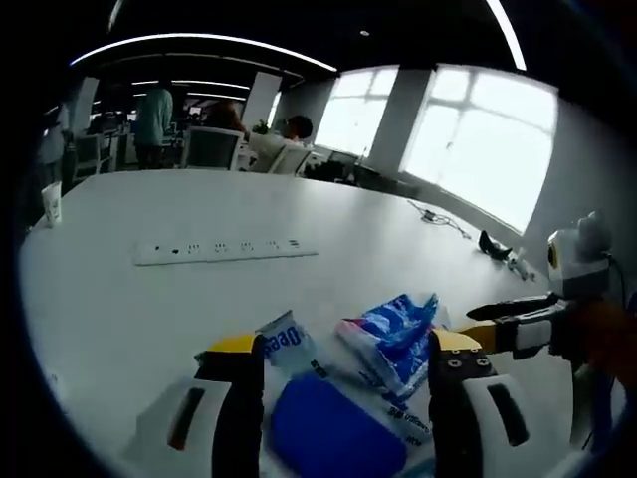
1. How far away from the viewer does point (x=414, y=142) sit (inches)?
Estimated at 92.2 in.
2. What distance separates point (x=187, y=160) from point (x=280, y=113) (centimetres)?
Somewhere around 490.5 cm.
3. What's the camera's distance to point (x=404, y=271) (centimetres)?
That's 38.7 cm.
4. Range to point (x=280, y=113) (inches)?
It's roughly 192.8 in from the lens.
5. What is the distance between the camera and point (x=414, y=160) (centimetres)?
The camera is 236.8 cm from point (x=414, y=160).
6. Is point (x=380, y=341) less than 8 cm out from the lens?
No
